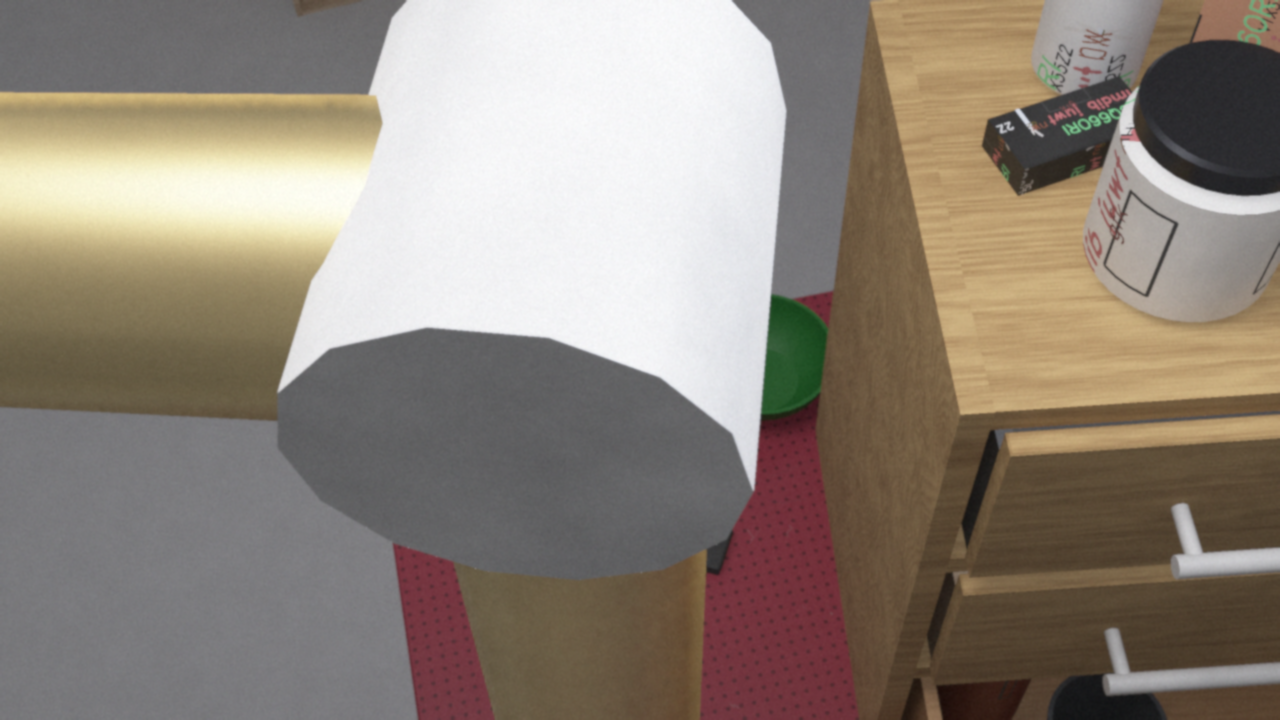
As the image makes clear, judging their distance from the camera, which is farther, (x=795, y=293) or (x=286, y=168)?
(x=795, y=293)

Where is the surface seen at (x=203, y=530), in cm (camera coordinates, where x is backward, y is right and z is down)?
(-185.0, -54.4, 21.3)

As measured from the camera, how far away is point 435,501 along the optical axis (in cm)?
32.6

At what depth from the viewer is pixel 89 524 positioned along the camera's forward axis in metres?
1.860

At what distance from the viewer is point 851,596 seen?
99.9 cm

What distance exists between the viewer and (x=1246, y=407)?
0.644 metres

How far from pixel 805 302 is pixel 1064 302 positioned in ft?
1.768

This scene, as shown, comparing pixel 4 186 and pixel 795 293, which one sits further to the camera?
pixel 795 293

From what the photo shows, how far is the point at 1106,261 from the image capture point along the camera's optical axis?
2.147ft

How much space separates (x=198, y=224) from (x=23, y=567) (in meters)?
1.675

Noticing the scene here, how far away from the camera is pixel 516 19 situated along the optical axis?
31.7 cm

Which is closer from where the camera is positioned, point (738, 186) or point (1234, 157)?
point (738, 186)

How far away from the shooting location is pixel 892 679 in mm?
870

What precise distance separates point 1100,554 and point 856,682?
12.29 inches

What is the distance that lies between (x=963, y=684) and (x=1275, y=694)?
235 mm

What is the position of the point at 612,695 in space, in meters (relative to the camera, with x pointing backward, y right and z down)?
(-0.457, -0.008, 0.103)

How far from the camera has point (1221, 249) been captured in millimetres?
610
